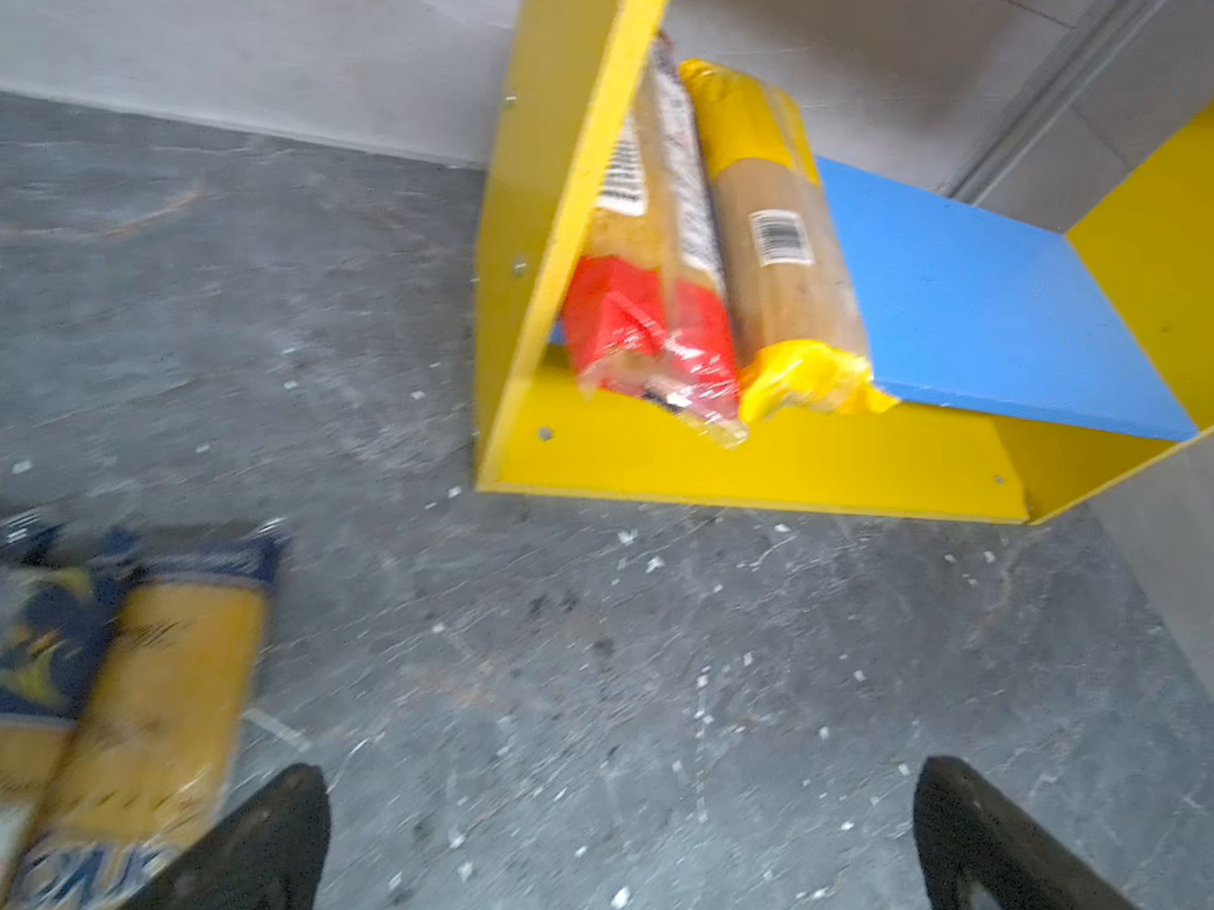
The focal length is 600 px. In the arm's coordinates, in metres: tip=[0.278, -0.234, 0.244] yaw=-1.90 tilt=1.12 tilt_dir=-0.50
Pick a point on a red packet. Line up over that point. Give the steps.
Red packet: at (650, 322)
Where the gripper would land: (439, 888)
Gap right in the image ≈ 0.033 m
Gap up in the image ≈ 0.171 m
Image right, in the arm's axes = (cos(yaw), sin(yaw)) = (cos(-1.90), sin(-1.90)) = (-0.323, -0.946)
Image up, in the arm's axes = (-sin(yaw), cos(yaw)) = (0.946, -0.323)
Move = gap right · image right + gap up · image up = 0.033 · (-0.323, -0.946) + 0.171 · (0.946, -0.323) = (0.151, -0.086) m
Target = tip + move = (0.278, -0.234) + (0.151, -0.086) = (0.429, -0.320) m
Length of the move = √(0.151² + (-0.086)²) = 0.174 m
Lined up to begin with (within 0.02 m)? 0.174 ≥ 0.02, so no
